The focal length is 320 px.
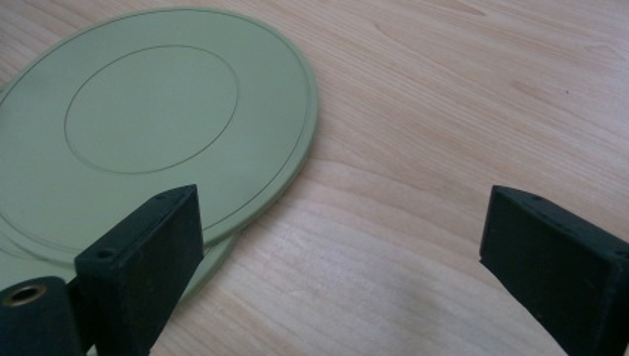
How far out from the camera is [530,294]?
0.247 ft

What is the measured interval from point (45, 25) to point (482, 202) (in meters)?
0.286

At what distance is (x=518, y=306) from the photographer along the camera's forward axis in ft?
0.413

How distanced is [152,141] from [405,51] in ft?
0.501

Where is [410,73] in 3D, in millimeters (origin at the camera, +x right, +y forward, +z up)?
(56, 188, 61)

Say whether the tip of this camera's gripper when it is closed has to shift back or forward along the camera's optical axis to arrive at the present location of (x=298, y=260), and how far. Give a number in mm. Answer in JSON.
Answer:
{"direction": "forward", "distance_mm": 23}

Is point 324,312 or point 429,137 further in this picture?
point 429,137

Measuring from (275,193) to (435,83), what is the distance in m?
0.114

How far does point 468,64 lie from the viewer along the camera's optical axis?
19.1 centimetres

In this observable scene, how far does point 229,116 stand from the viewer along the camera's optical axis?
156 millimetres

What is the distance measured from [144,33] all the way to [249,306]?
16.3cm

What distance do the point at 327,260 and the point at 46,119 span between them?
0.149 meters

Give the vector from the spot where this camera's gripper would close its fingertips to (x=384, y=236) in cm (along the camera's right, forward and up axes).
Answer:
(2.2, 2.8, -1.9)

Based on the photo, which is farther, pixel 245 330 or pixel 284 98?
pixel 284 98

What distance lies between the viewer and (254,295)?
12.9cm

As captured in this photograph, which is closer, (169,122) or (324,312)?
(324,312)

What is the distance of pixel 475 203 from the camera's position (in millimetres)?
147

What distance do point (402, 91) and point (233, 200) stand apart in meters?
0.111

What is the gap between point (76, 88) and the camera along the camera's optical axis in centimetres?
16.3

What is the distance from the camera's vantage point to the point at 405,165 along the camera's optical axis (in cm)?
15.7

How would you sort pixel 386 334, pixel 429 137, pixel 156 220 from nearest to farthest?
pixel 156 220
pixel 386 334
pixel 429 137

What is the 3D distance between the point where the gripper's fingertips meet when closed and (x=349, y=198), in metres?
0.038

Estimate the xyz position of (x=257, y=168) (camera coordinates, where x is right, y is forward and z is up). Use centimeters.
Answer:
(-2.5, 14.4, 0.4)

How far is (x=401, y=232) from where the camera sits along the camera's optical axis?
14.1cm

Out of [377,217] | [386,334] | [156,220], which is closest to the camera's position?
[156,220]

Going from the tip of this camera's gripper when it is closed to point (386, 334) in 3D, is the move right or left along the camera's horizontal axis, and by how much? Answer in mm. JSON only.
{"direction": "right", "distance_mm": 19}

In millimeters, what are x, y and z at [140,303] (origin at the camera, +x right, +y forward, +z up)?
(-34, 63, -25)
